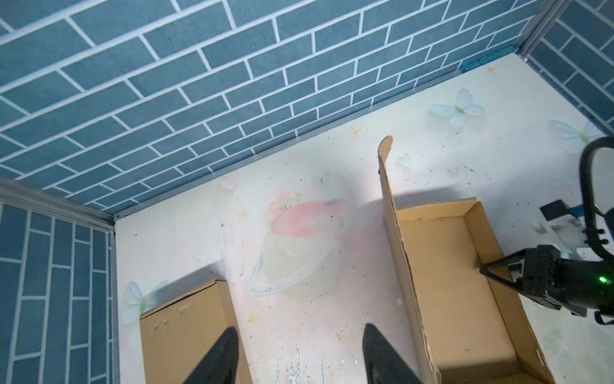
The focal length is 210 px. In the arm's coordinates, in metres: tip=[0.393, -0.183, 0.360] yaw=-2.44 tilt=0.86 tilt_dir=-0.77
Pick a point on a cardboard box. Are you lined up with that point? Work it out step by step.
Cardboard box: at (472, 332)
Spot straight below the gripper: (317, 310)
Offset right in the image ~ 0.270 m
Offset up in the image ~ -0.034 m
Image right, in the arm's axes = (cos(yaw), sin(yaw)) = (cos(-2.44), sin(-2.44)) = (-0.764, -0.645)
Image up, in the arm's axes = (-sin(yaw), cos(yaw)) = (0.645, -0.764)
Move = offset right * image right + offset up * image up = 0.270 * (-0.764, -0.645) + (-0.034) * (0.645, -0.764) = (-0.228, -0.148) m
Goal = tip + move = (0.393, -0.183) + (-0.228, -0.148) = (0.165, -0.331) m
Distance to move = sqrt((-0.228)**2 + (-0.148)**2) = 0.272 m
Lined up (within 0.02 m)? 0.272 >= 0.02, so no
